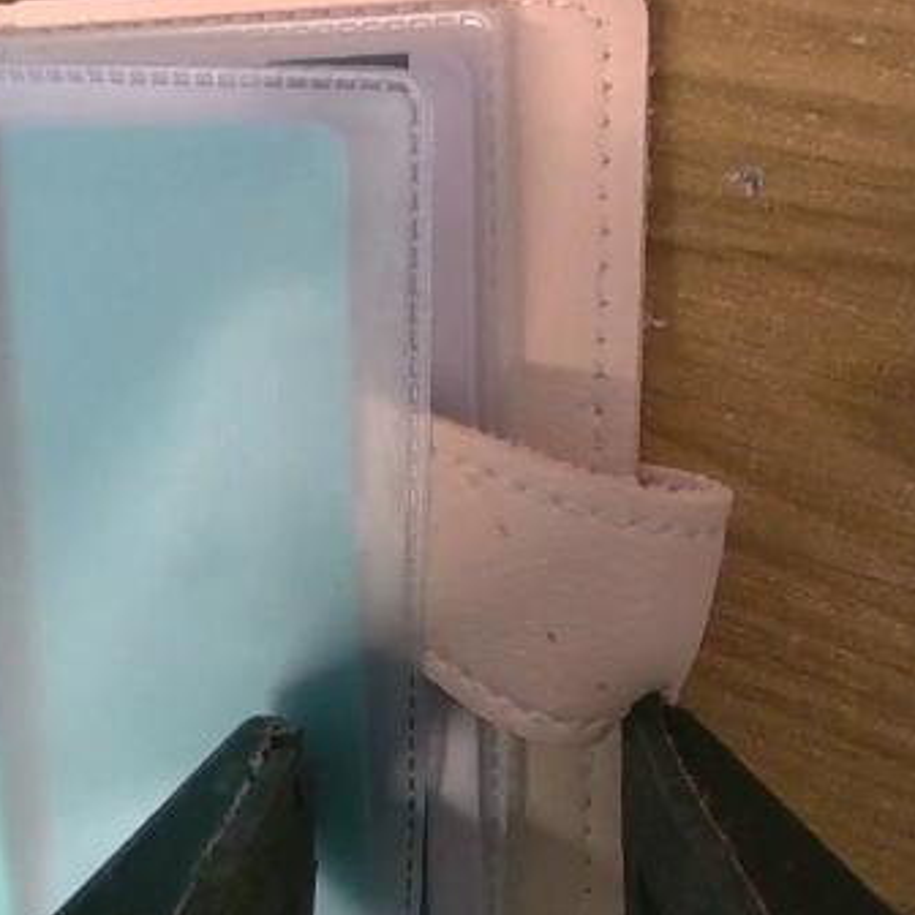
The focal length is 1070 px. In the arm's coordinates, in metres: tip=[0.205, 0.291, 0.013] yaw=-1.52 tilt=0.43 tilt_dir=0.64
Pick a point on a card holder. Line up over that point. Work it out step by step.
Card holder: pixel (570, 159)
Spot straight below the gripper: (474, 765)
Error right in the image ≈ 0.009 m
Error up in the image ≈ 0.055 m
Image right, in the arm's axes = (cos(yaw), sin(yaw)) = (cos(-1.52), sin(-1.52)) = (0.051, -0.999)
Image up, in the arm's axes = (-sin(yaw), cos(yaw)) = (0.999, 0.051)
Move = error right × image right + error up × image up = 0.009 × (0.051, -0.999) + 0.055 × (0.999, 0.051) = (0.055, -0.006) m
New position = tip + move = (0.205, 0.291) + (0.055, -0.006) = (0.260, 0.285) m
Distance to move = √(0.055² + (-0.006)²) = 0.055 m
Lined up before moving (within 0.02 m)? 0.055 ≥ 0.02, so no
